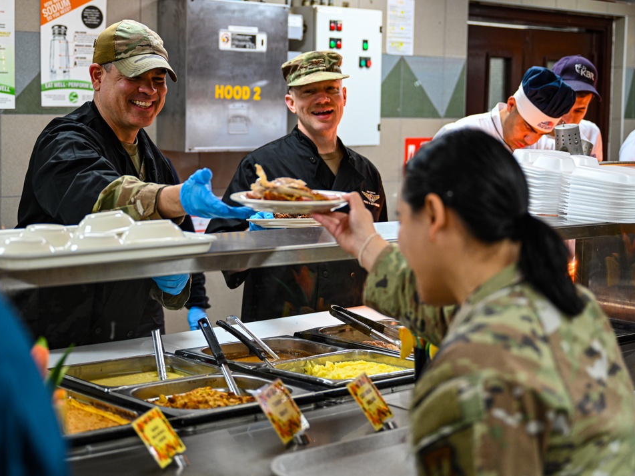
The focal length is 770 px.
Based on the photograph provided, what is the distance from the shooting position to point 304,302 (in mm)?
2834

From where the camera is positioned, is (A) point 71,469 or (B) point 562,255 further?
(A) point 71,469

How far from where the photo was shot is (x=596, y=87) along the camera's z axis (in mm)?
6974

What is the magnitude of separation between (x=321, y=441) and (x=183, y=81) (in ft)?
9.71

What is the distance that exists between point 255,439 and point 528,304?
32.8 inches

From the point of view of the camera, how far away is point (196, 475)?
60.4 inches

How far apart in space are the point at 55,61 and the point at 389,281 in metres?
3.12

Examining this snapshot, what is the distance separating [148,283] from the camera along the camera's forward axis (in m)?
2.48

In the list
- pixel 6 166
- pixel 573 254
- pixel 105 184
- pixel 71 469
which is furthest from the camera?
pixel 6 166

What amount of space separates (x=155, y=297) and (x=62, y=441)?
1681mm

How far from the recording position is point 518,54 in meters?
6.34

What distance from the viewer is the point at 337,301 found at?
9.09 ft

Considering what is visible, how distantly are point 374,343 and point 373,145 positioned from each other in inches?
115

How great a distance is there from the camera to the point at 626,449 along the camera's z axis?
1137mm

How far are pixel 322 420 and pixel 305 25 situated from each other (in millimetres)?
3482

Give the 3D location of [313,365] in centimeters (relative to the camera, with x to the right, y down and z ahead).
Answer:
(-1, 36, 221)

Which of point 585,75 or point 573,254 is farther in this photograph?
point 585,75

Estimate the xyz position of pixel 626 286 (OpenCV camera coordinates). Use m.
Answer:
(1.11, 0.17, 2.77)

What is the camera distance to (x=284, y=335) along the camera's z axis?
2.51 m

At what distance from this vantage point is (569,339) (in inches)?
43.8

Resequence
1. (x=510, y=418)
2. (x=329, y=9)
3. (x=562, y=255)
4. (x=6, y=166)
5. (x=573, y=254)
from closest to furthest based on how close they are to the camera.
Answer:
(x=510, y=418), (x=562, y=255), (x=573, y=254), (x=6, y=166), (x=329, y=9)

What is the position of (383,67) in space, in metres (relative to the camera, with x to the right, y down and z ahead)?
(0.45, -1.17, 5.32)

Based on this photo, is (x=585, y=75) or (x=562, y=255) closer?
(x=562, y=255)
